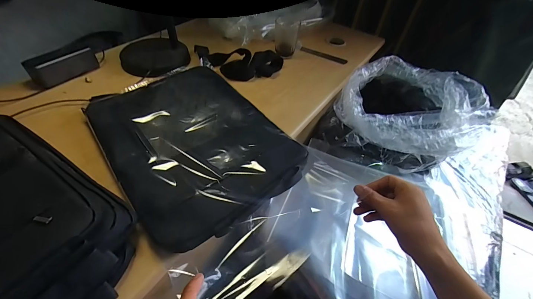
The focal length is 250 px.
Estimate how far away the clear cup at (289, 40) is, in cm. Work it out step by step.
Opposite edges: (288, 18), (282, 57)
True span ≈ 11.2 cm
Span in pixels = √((288 − 282)² + (57 − 18)²) = 39 px
Distance from the camera = focal length × true span ÷ span in pixels = 250 × 11.2 ÷ 39 = 71.8 cm
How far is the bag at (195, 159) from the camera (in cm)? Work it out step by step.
Opposite edges: (146, 232), (304, 146)
True span ≈ 32.7 cm
Span in pixels = √((304 − 146)² + (232 − 146)²) = 180 px
Distance from the camera = focal length × true span ÷ span in pixels = 250 × 32.7 ÷ 180 = 45.4 cm
